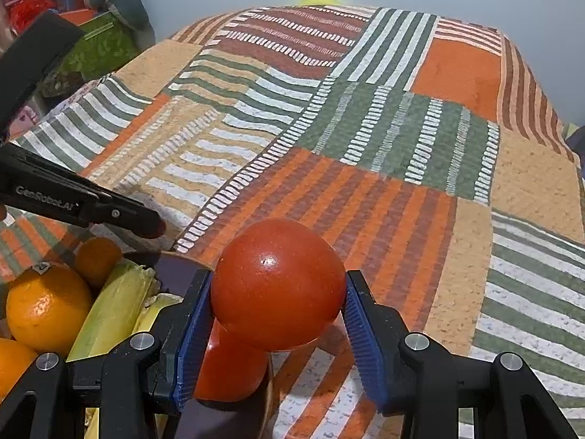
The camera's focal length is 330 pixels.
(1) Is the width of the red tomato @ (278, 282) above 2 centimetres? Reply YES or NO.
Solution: YES.
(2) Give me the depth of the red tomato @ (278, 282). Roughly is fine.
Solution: 10 centimetres.
